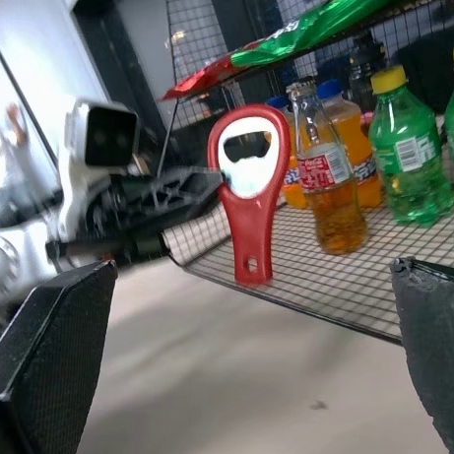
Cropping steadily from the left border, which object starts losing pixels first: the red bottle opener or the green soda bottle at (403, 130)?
the red bottle opener
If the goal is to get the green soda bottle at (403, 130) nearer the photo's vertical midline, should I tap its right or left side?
right
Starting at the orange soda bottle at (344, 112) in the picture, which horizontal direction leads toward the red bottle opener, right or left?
left
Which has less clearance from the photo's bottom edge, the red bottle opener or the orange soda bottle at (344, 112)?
the red bottle opener
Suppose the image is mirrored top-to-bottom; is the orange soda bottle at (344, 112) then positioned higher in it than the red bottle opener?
no
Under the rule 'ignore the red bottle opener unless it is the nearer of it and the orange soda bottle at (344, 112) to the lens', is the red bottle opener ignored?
no
